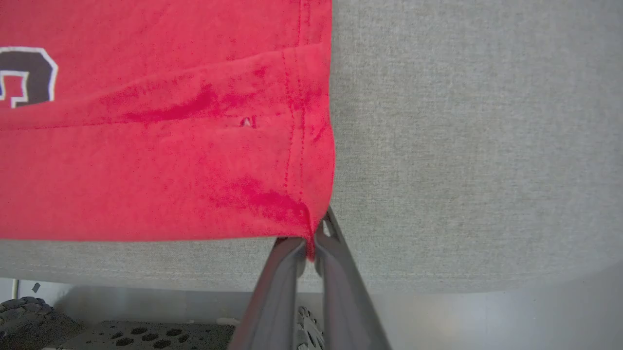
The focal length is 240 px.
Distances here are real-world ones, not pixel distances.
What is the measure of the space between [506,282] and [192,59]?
232 millimetres

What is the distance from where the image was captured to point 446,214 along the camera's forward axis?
0.142m

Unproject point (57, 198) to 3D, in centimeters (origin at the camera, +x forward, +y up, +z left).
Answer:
(13.1, -1.4, 14.4)

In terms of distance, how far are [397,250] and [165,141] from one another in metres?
0.147

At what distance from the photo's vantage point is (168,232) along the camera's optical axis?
13.3 cm

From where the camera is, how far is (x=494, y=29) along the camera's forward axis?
0.453 ft

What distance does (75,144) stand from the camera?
13.1 cm

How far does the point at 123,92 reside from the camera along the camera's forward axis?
12.6 centimetres

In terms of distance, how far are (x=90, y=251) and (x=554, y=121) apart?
29.8 cm

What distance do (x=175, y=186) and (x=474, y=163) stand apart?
172mm

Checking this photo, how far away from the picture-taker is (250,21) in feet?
0.413

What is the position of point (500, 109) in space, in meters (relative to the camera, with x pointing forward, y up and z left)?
(0.140, 0.039, -0.114)

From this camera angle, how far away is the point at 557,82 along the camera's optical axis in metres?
0.142

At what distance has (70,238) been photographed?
0.134m

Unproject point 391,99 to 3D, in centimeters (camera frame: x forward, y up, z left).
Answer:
(13.6, 4.2, -4.6)

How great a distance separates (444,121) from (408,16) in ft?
0.209

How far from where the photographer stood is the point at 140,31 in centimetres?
12.7

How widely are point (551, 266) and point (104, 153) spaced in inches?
11.21
